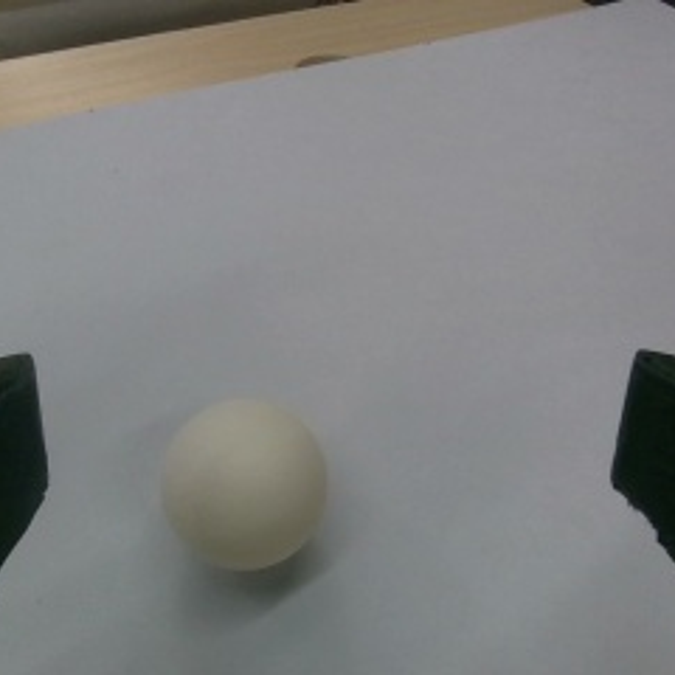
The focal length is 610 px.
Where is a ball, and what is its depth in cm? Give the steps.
Pixel: (243, 482)
Edge pixels: (246, 400), (246, 572)
Size in the image = 572 - 400 = 172 px
Real size ≈ 3.9 cm
Distance from the camera = focal length * real size / size in the image = 610 * 3.9 / 172 = 13.8 cm
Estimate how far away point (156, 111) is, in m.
0.279
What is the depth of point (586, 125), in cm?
30.3
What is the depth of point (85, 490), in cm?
16.4
